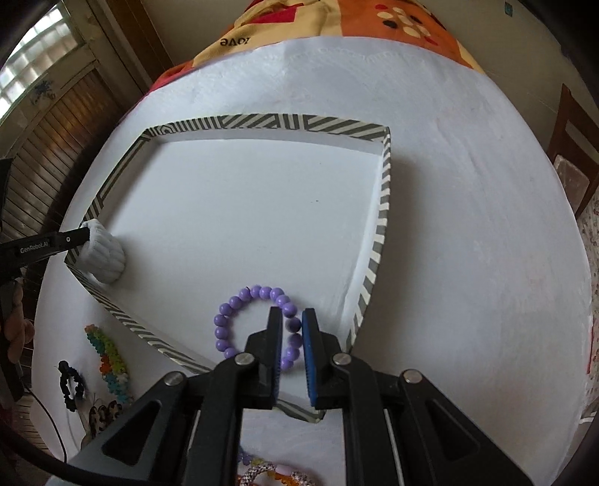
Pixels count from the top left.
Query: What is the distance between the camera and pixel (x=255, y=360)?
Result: About 3.0 in.
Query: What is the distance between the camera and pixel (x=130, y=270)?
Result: About 7.8 in.
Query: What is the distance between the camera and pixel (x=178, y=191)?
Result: About 8.9 in.
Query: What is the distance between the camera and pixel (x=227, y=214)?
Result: About 7.9 in.
